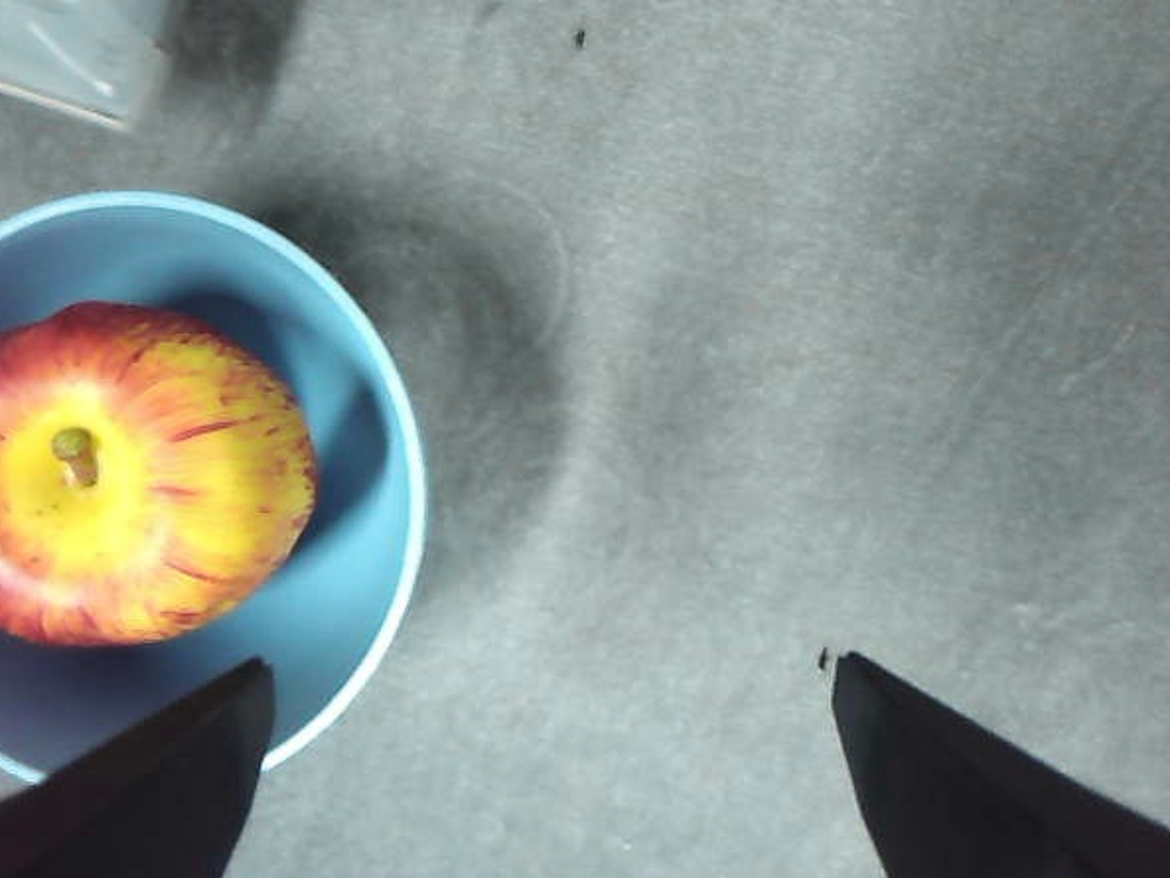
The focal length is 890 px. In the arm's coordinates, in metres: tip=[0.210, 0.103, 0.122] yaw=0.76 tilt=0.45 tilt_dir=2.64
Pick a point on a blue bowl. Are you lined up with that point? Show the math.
Blue bowl: pixel (28, 705)
Where the gripper would land: (612, 611)
Error right in the image: about -0.119 m
Error up in the image: about -0.018 m
Image right, in the arm's axes = (cos(yaw), sin(yaw)) = (cos(0.76), sin(0.76)) = (0.725, 0.689)
Image up, in the arm's axes = (-sin(yaw), cos(yaw)) = (-0.689, 0.725)
Move = error right * image right + error up * image up = -0.119 * (0.725, 0.689) + (-0.018) * (-0.689, 0.725) = (-0.074, -0.095) m
Target = tip + move = (0.210, 0.103) + (-0.074, -0.095) = (0.136, 0.008) m
Length of the move = sqrt((-0.074)^2 + (-0.095)^2) = 0.120 m
Lined up (within 0.02 m)? 0.120 >= 0.02, so no
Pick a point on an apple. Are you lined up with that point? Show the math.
Apple: pixel (111, 474)
Where the gripper would land: (612, 611)
Error right in the image: about -0.091 m
Error up in the image: about 0.030 m
Image right, in the arm's axes = (cos(yaw), sin(yaw)) = (cos(0.76), sin(0.76)) = (0.725, 0.689)
Image up, in the arm's axes = (-sin(yaw), cos(yaw)) = (-0.689, 0.725)
Move = error right * image right + error up * image up = -0.091 * (0.725, 0.689) + 0.030 * (-0.689, 0.725) = (-0.087, -0.041) m
Target = tip + move = (0.210, 0.103) + (-0.087, -0.041) = (0.123, 0.062) m
Length of the move = sqrt((-0.087)^2 + (-0.041)^2) = 0.096 m
Lined up (within 0.02 m)? 0.096 >= 0.02, so no
